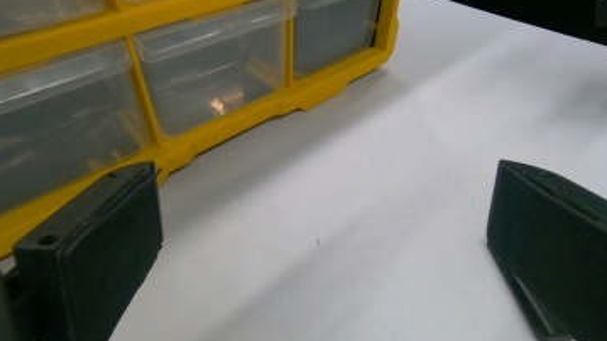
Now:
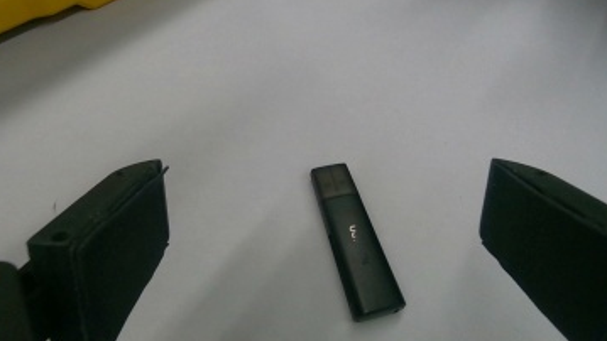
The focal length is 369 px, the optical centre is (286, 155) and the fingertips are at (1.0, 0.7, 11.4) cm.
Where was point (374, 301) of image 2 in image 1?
[554, 325]
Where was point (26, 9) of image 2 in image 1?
[274, 110]
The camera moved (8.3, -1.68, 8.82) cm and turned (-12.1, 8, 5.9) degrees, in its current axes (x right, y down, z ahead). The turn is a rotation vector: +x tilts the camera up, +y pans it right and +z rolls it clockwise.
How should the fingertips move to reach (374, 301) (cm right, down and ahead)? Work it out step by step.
Match in image 1: (554, 325)
Lens distortion: small
Corrected for the turn = (554, 325) rotated by (12.1, -8, -5.9) degrees = (479, 207)
Disparity in x = 479 - 374 = 105 px
Pixels from centre = 479 - 286 = 193 px
Depth = (focal length · move right - pixels from centre · move ahead) / disparity = (369 · 8.3 - 193 · 8.82) / 105 = (3062.7 - 1702.26) / 105 = 1360.44 / 105 = 13.0 cm
Right of the camera = (x - centre x) · depth / focal length = (374 - 286) · 13.0 / 369 = 3.1 cm
Down from the camera = (y - centre y) · depth / focal length = (301 - 155) · 13.0 / 369 = 5.1 cm
Offset = (right, down, depth) - fingertips = (3.1, 5.1, 13.0) - (1.0, 0.7, 11.4) = (2.1, 4.4, 1.6) cm
Would the fingertips close on that exact spot? no
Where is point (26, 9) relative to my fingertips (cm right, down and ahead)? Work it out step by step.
Match in image 1: (274, 110)
Lens distortion: small
Corrected for the turn = (274, 110) rotated by (12.1, -8, -5.9) degrees = (211, 31)
Disparity in x = 211 - 26 = 185 px
Pixels from centre = 211 - 286 = -75 px
Depth = (focal length · move right - pixels from centre · move ahead) / disparity = (369 · 8.3 - (-75) · 8.82) / 185 = (3062.7 - (-661.5)) / 185 = 3724.2 / 185 = 20.1 cm
Right of the camera ≈ -14.4 cm
Down from the camera ≈ -8.1 cm
Offset = (right, down, depth) - fingertips = (-14.4, -8.1, 20.1) - (1.0, 0.7, 11.4) = (-15.4, -8.8, 8.7) cm
Would the fingertips close on that exact spot? no
